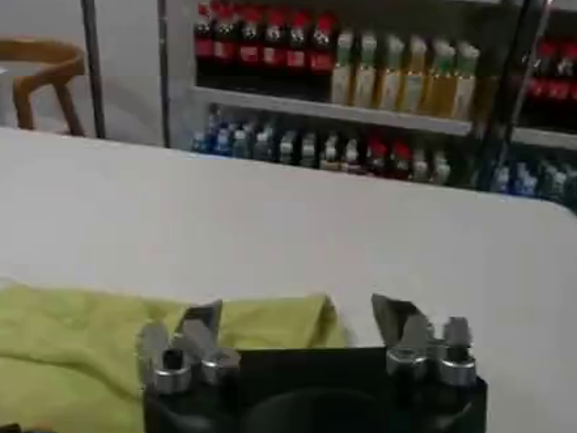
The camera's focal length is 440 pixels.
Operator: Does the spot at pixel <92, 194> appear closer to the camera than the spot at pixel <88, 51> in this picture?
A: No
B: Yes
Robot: B
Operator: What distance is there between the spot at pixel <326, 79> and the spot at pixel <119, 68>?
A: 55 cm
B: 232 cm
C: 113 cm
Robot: C
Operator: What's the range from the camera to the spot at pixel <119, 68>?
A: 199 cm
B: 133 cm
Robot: A
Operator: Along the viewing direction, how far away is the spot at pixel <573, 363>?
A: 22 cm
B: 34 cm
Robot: B
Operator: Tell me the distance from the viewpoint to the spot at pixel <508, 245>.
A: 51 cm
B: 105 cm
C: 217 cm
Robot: A
